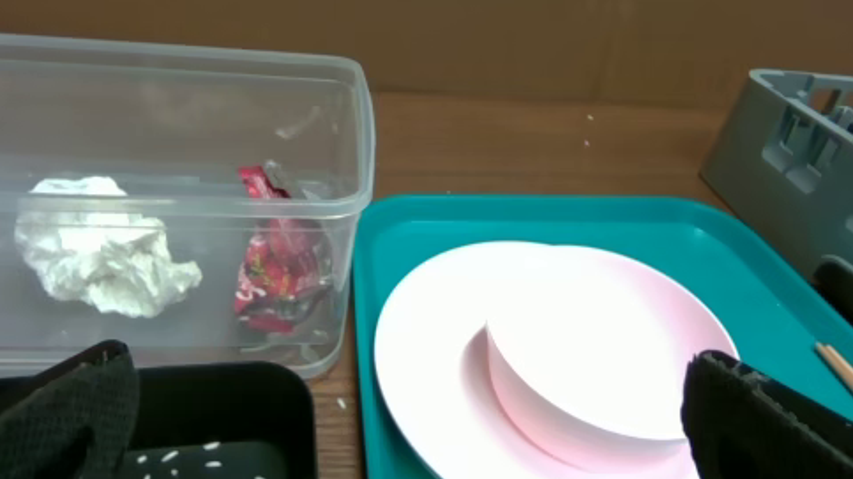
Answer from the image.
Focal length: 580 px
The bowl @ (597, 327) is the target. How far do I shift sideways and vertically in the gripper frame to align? The in-plane displacement from the gripper axis to the bowl @ (597, 327) amounts to 103 millimetres right and 146 millimetres down.
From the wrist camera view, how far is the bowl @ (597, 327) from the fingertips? Distance is 251 millimetres.
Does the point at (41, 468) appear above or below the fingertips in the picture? In the picture, the point at (41, 468) is below the fingertips.
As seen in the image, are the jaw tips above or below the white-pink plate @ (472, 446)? In the image, the jaw tips are above the white-pink plate @ (472, 446).
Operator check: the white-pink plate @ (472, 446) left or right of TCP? Right, I think.
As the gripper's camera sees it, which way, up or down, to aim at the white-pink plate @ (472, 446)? Go down to aim at the white-pink plate @ (472, 446).
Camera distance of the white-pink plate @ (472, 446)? 256 millimetres from the camera.
